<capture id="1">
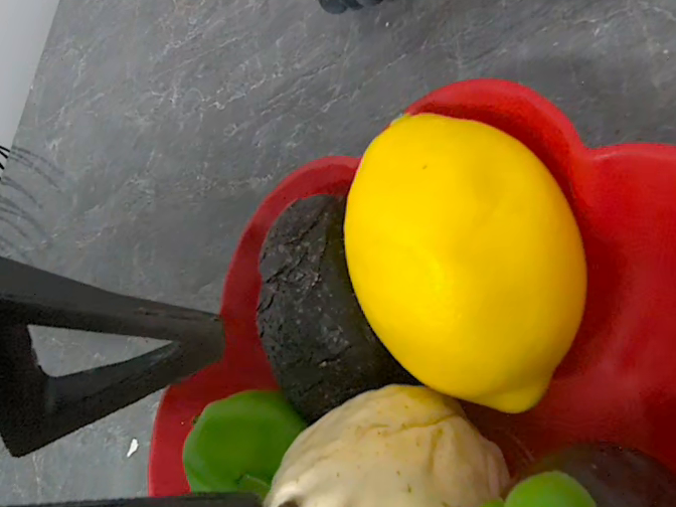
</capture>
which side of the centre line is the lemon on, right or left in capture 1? Right.
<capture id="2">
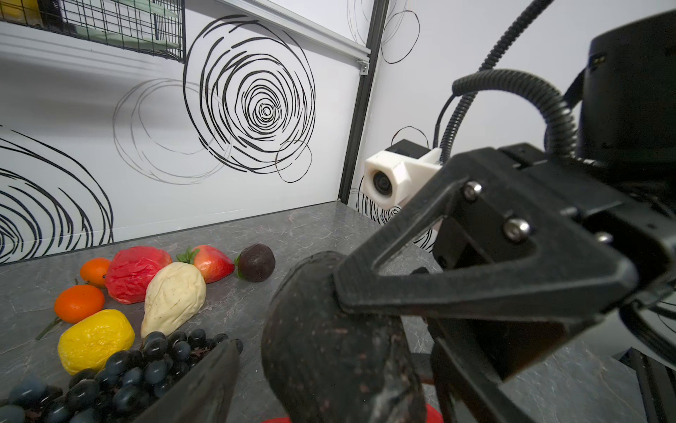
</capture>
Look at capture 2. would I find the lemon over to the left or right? Left.
